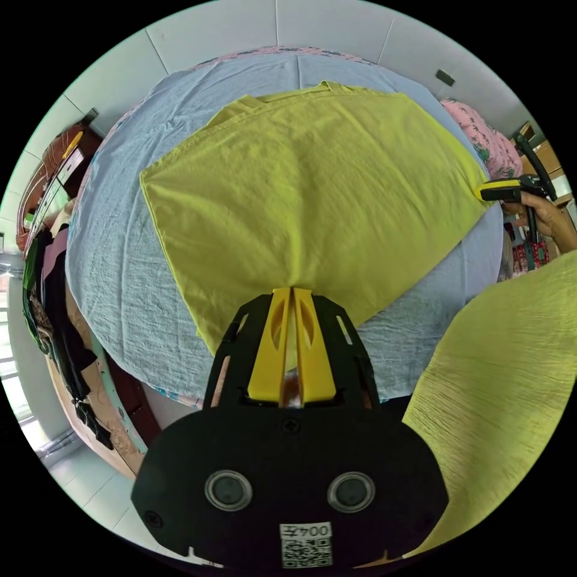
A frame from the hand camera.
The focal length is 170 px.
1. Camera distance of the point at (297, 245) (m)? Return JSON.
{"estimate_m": 0.201}
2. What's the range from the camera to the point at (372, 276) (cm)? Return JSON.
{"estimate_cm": 20.3}
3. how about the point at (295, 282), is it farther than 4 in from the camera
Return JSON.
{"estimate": true}
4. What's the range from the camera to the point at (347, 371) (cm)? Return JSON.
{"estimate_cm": 6.9}
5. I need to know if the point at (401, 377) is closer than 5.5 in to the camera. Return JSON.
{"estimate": false}
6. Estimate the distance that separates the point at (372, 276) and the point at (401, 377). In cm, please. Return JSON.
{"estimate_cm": 16.1}
